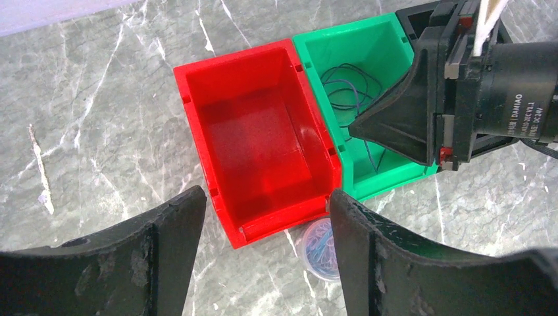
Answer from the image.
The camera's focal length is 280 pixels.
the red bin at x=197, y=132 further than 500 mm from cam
nope
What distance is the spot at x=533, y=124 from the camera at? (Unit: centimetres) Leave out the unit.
16.1
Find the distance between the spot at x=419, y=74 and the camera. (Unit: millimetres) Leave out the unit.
177
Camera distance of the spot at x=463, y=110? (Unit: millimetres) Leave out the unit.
166
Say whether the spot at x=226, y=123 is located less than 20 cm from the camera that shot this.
nope
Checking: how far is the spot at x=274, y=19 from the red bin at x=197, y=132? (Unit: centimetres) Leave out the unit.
21.5
